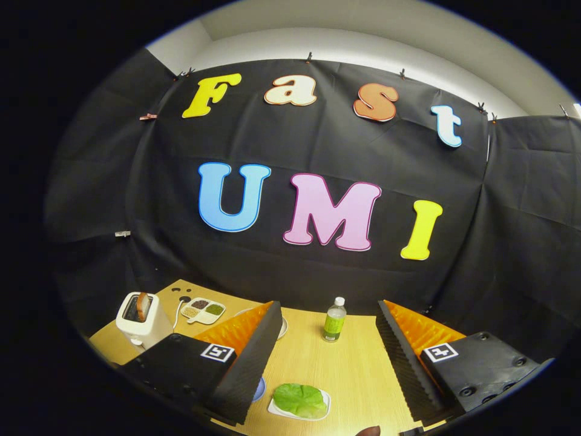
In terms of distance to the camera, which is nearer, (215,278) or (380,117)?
(380,117)

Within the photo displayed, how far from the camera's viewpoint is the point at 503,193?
50.7 centimetres

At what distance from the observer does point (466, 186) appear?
0.65 meters

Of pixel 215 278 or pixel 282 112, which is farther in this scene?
pixel 215 278

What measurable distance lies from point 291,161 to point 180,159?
56.6cm

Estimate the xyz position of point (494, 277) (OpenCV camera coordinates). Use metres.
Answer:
(0.901, 0.309, 0.497)

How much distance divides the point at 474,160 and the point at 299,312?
1.19 metres

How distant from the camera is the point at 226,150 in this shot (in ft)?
2.63

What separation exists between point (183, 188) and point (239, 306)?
0.66 meters

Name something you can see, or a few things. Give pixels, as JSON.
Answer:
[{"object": "leafy greens", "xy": [300, 398]}]

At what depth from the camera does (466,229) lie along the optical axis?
2.203 feet

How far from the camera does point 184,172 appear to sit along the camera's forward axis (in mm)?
839

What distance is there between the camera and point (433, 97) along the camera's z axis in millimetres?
659

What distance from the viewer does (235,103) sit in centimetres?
79.1

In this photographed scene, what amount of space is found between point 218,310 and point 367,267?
65.0cm

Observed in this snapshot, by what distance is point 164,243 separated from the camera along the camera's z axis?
3.017 ft

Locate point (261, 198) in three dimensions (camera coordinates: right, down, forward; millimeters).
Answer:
(-118, -90, 796)
